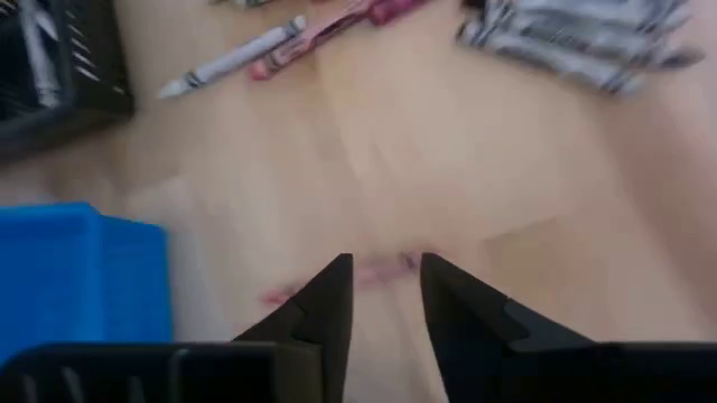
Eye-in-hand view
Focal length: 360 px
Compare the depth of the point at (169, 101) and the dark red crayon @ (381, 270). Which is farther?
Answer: The point at (169, 101).
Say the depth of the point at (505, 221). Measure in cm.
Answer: 16.4 centimetres.
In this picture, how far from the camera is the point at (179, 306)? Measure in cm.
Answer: 19.7 centimetres.
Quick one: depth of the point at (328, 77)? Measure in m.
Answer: 0.183 metres.
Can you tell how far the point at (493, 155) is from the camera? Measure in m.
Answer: 0.166 metres.
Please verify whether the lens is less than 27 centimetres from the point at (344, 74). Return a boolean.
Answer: True
